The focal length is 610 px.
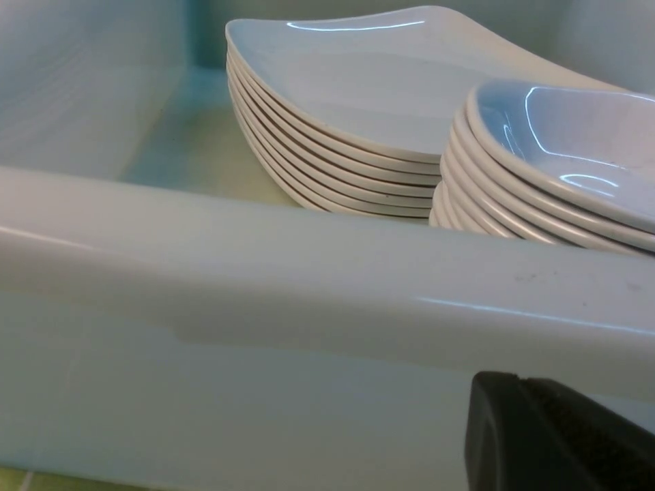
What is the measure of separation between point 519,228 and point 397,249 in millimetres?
97

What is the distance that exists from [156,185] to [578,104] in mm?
258

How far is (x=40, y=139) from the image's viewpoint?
0.27 m

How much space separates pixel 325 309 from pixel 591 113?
0.22 metres

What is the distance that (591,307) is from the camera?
11.1 cm

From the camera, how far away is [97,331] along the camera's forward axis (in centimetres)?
15.0

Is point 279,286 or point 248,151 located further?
point 248,151

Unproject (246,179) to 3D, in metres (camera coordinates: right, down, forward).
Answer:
(-0.056, -0.046, 0.424)

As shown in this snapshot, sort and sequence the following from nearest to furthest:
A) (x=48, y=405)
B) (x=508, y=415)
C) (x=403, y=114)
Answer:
(x=508, y=415), (x=48, y=405), (x=403, y=114)

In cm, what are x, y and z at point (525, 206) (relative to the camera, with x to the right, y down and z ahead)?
(6.1, -1.2, 19.7)

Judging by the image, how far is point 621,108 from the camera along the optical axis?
0.28 metres

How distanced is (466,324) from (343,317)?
0.069 feet

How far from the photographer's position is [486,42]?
49.8cm

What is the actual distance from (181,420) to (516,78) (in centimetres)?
37.6

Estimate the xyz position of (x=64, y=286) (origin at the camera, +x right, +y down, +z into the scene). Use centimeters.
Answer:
(-4.8, 0.7, 11.0)

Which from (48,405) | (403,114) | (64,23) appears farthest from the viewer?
(403,114)

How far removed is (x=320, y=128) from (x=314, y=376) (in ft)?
0.66

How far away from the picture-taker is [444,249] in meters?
0.12

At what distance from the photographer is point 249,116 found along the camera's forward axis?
14.89 inches

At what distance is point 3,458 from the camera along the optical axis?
207mm

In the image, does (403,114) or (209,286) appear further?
(403,114)

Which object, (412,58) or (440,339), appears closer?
(440,339)

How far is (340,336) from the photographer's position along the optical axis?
4.32 inches
